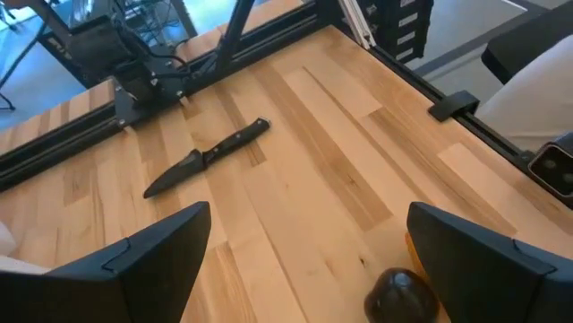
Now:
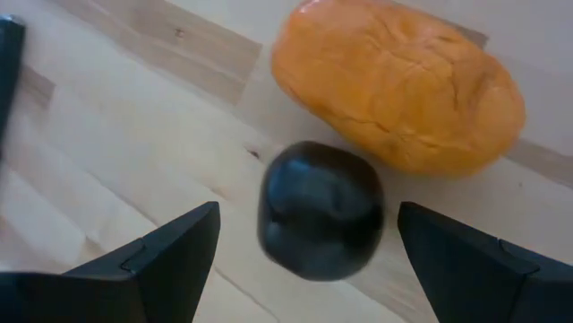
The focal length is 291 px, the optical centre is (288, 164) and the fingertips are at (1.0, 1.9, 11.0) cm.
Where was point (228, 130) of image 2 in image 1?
[353, 241]
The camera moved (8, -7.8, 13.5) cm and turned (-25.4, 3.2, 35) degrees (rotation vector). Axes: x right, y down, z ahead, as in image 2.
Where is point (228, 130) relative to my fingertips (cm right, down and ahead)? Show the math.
Same point in image 1: (353, 241)
Lens distortion: small
Corrected for the turn = (353, 241) rotated by (25.4, -3.2, -35) degrees = (331, 71)
Parallax in x = 331 - 228 = 103 px
Pixels from centre = 331 - 288 = 43 px
Depth = (focal length × move right - pixels from centre × move ahead) / parallax = (291 × 8 - 43 × 13.5) / 103 = (2328 - 580.5) / 103 = 1747.5 / 103 = 17.0 cm
Right of the camera = (x - centre x) × depth / focal length = (228 - 288) × 17.0 / 291 = -3.5 cm
Down from the camera = (y - centre y) × depth / focal length = (130 - 164) × 17.0 / 291 = -2.0 cm
Offset = (right, down, depth) - fingertips = (-3.5, -2.0, 17.0) - (1.0, 1.9, 11.0) = (-4.5, -3.9, 6.0) cm
If I closed now, would that point be between the fingertips? no
